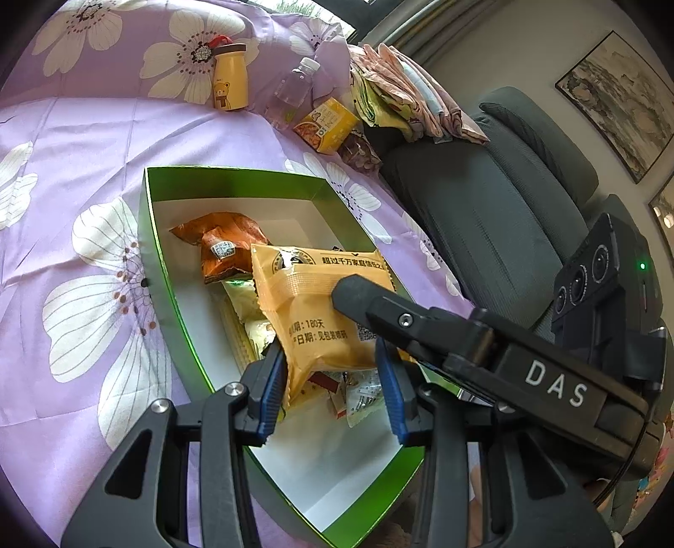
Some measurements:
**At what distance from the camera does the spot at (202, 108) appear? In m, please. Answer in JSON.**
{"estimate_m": 0.334}

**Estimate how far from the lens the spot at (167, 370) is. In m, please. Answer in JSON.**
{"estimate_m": 0.140}

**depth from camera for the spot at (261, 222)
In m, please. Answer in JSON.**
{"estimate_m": 0.276}

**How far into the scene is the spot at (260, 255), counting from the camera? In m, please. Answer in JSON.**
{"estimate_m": 0.119}

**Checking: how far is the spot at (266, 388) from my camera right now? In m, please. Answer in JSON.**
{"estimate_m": 0.078}

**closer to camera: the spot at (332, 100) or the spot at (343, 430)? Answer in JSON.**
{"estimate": "spot at (343, 430)"}

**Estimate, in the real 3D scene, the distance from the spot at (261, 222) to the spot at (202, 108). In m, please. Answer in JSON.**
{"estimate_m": 0.283}

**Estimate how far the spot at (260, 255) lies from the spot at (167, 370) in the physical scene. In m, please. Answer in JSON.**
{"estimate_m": 0.110}

